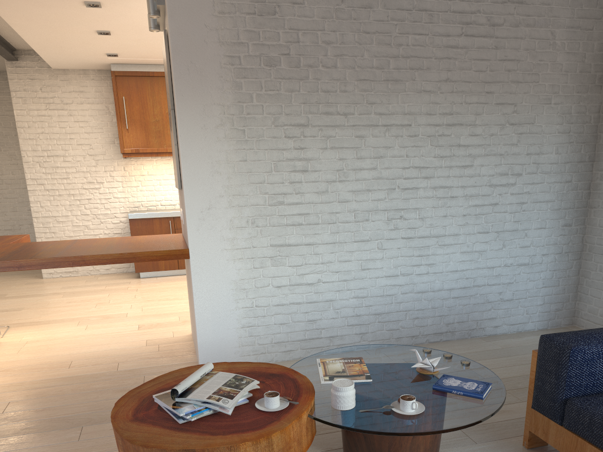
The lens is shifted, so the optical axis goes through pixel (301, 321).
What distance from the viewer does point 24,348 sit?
4.47 meters

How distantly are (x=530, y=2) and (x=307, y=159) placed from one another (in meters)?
2.01

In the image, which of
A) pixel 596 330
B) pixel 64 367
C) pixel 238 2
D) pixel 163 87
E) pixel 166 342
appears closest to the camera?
pixel 596 330

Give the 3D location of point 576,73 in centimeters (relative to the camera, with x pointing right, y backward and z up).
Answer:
(213, -397, 192)

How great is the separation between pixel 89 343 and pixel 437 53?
3.65 meters

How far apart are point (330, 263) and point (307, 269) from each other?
0.18m

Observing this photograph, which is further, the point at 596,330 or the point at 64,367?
the point at 64,367

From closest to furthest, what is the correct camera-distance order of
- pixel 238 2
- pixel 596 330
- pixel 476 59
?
pixel 596 330 < pixel 238 2 < pixel 476 59

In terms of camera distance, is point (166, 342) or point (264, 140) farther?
point (166, 342)

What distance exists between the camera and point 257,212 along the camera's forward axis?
3.62 m

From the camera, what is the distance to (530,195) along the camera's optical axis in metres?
4.15

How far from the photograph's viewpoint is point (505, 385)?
3428 mm

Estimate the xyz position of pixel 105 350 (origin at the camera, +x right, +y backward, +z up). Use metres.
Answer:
(-1.66, -4.35, -0.24)

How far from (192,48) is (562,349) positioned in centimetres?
279

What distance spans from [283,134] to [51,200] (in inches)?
200

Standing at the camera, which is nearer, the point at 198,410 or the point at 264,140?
the point at 198,410

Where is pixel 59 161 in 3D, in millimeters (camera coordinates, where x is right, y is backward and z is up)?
(-3373, -7163, 2235)

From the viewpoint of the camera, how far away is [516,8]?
146 inches

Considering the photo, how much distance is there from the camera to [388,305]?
161 inches

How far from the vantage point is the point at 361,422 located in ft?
6.95

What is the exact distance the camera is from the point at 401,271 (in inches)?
159

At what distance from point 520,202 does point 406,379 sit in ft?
7.85

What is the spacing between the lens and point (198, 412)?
2.10 metres
